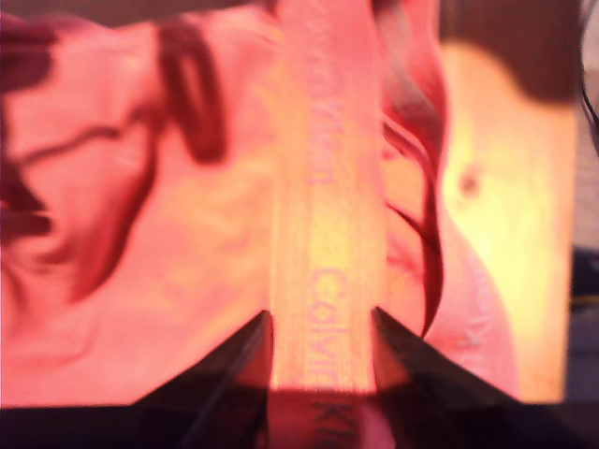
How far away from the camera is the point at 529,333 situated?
141 mm

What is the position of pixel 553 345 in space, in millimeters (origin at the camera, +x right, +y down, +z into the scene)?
(80, 37, 139)

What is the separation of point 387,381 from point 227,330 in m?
0.064

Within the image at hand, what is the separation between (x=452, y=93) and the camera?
165 mm

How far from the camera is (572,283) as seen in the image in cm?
14.4

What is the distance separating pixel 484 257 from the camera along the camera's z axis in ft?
0.486

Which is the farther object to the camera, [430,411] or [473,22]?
[473,22]

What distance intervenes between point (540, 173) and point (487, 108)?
0.104 feet

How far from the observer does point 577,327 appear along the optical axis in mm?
141

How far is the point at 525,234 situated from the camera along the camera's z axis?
14.9 cm

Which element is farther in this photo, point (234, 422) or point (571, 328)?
point (571, 328)

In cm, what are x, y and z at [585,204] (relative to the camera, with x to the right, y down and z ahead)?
(9.8, -1.0, 15.1)

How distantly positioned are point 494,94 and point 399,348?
0.369 feet

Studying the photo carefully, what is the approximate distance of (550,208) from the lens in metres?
0.151

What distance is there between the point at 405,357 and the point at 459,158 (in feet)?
0.294

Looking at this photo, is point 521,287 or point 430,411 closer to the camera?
point 430,411

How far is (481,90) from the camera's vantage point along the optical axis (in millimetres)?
164

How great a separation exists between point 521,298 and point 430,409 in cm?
7.9

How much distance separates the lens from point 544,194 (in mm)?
152

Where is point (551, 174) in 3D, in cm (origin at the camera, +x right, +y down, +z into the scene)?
(8.7, -2.1, 15.4)

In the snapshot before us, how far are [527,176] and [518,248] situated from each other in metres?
0.027
